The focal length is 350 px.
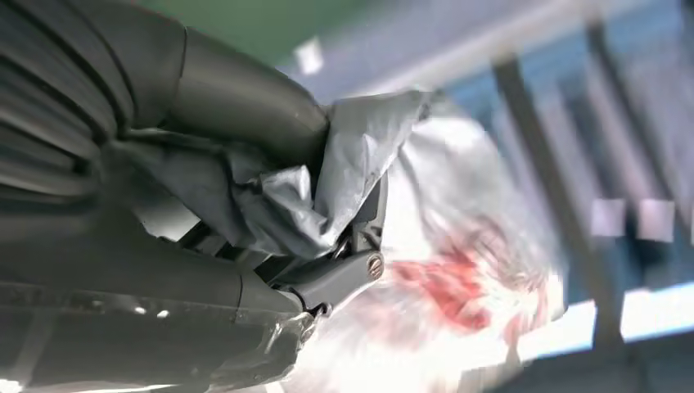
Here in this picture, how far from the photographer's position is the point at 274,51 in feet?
2.075

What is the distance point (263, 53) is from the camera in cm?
62.7
